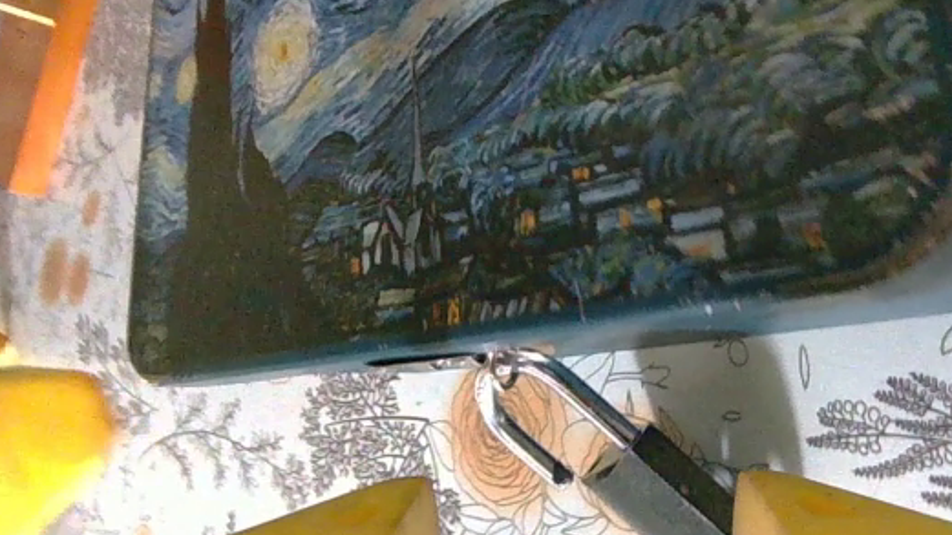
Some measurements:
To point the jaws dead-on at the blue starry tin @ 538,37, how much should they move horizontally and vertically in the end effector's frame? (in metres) left: 0.006 m; up: 0.055 m
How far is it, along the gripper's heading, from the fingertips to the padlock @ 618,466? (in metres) 0.030 m
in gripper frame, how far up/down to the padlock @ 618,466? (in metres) down: 0.021 m
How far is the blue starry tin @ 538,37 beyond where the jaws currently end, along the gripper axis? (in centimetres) 3.1 cm
